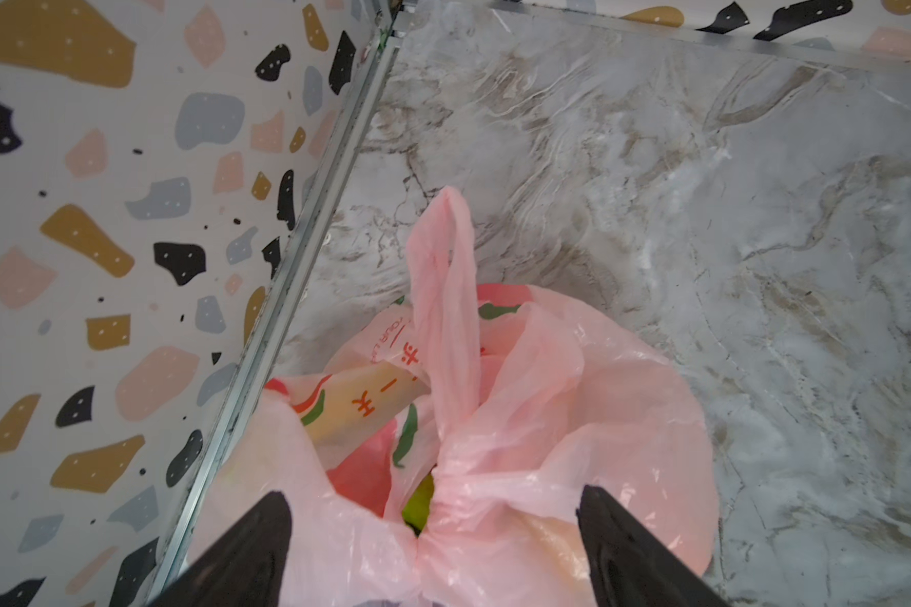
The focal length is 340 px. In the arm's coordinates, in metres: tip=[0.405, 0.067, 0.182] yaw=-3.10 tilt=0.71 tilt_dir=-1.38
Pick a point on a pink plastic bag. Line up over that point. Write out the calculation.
Pink plastic bag: pixel (509, 426)
Going straight down, the gripper lands at: (453, 470)
Offset right in the image ≈ 0.025 m
Offset up in the image ≈ 0.016 m
Image right, in the arm's axes = (cos(yaw), sin(yaw)) = (cos(-3.10), sin(-3.10)) = (-0.999, -0.042)
Image up, in the arm's axes = (-sin(yaw), cos(yaw)) = (0.042, -0.999)
Move = offset right × image right + offset up × image up = 0.025 × (-0.999, -0.042) + 0.016 × (0.042, -0.999) = (-0.024, -0.017) m
Target = tip + move = (0.405, 0.067) + (-0.024, -0.017) = (0.381, 0.050) m
Distance to move = √((-0.024)² + (-0.017)²) = 0.029 m
Lined up before moving (within 0.02 m)? 0.029 ≥ 0.02, so no
